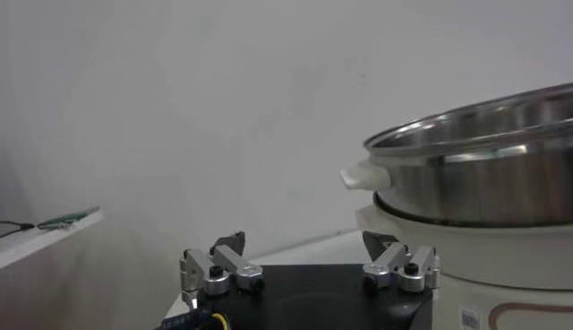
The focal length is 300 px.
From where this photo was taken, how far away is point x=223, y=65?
61.6 centimeters.
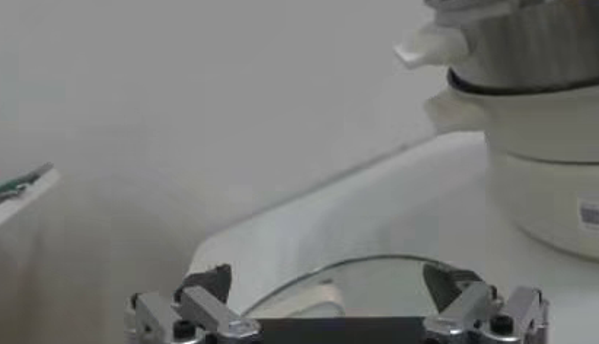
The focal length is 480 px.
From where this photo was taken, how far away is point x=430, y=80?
69.2 centimeters.
